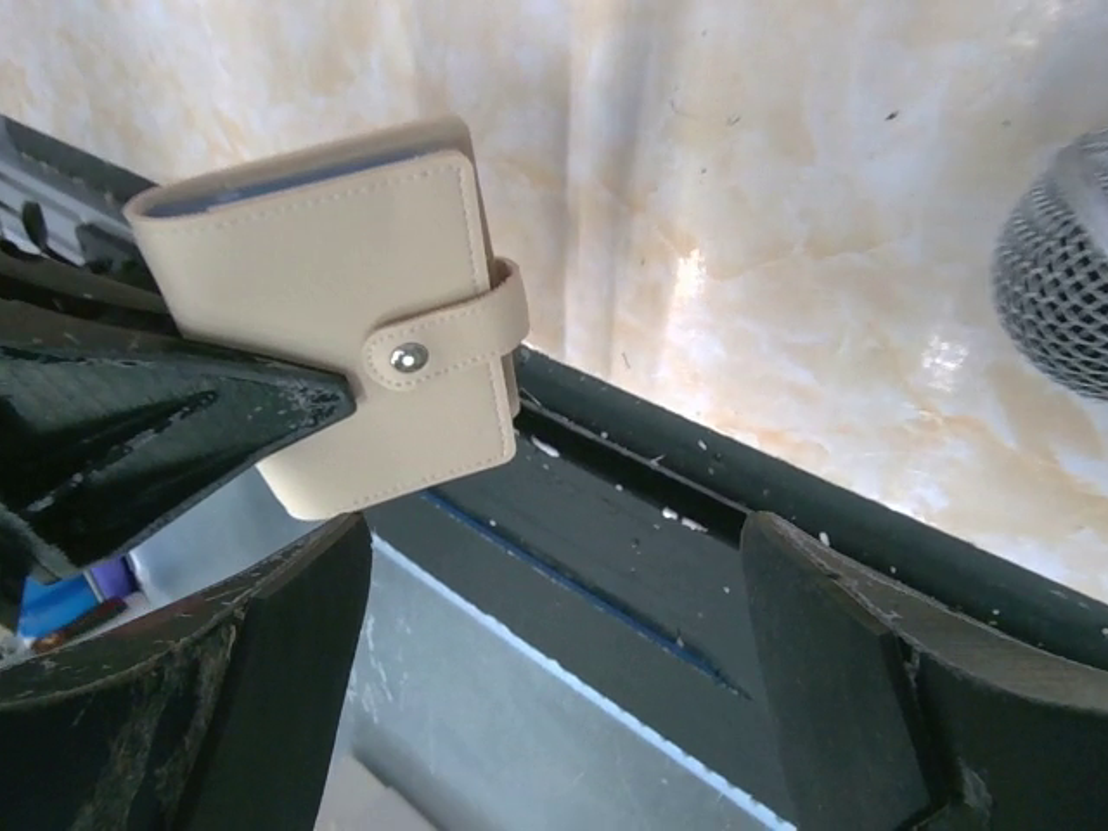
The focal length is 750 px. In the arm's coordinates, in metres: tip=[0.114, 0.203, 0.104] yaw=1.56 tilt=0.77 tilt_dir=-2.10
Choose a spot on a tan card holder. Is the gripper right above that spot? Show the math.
Tan card holder: pixel (322, 264)
Spot straight below the gripper: (777, 364)
Error right in the picture ≈ -0.077 m
Error up in the picture ≈ 0.035 m
Picture right, in the arm's axes = (cos(yaw), sin(yaw)) = (cos(1.56), sin(1.56)) = (0.011, 1.000)
Picture up, in the arm's axes = (-sin(yaw), cos(yaw)) = (-1.000, 0.011)
Move = error right × picture right + error up × picture up = -0.077 × (0.011, 1.000) + 0.035 × (-1.000, 0.011) = (-0.036, -0.077) m
Goal = tip + move = (0.114, 0.203) + (-0.036, -0.077) = (0.078, 0.126) m
Length of the move = √((-0.036)² + (-0.077)²) = 0.085 m
Lined up (within 0.02 m)? 0.085 ≥ 0.02, so no
